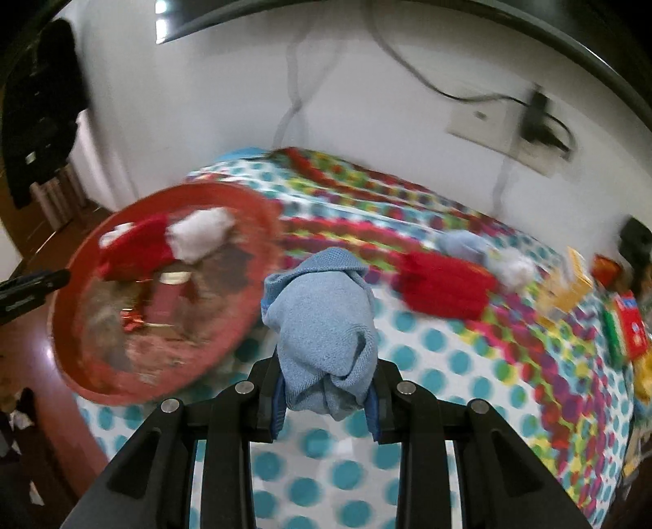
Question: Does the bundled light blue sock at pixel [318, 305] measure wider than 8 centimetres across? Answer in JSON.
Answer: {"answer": false}

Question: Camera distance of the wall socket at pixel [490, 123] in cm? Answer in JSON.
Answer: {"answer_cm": 24.5}

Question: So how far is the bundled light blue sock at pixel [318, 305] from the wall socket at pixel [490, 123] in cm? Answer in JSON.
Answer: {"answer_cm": 35.6}

